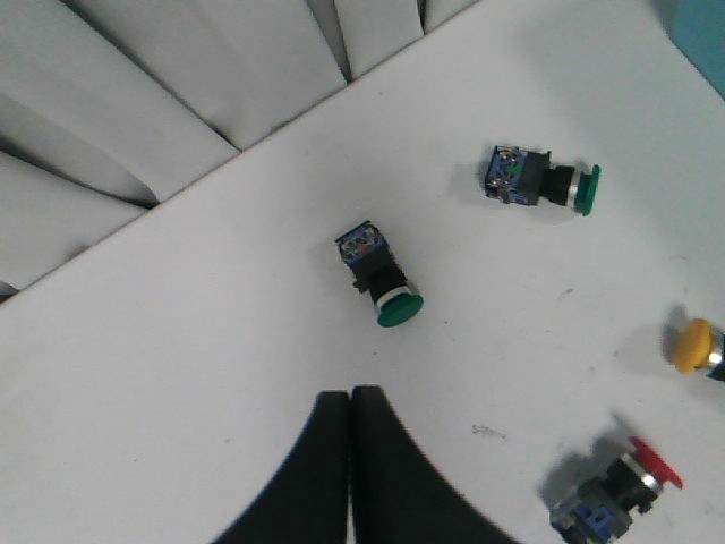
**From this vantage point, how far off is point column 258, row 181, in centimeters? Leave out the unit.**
48.1

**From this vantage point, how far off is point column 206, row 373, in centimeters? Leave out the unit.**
45.1

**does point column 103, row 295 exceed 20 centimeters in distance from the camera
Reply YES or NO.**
YES

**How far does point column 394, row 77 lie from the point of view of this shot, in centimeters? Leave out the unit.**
48.6

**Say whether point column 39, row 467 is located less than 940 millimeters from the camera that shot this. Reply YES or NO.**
YES

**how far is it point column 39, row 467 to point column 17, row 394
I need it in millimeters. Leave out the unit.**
66

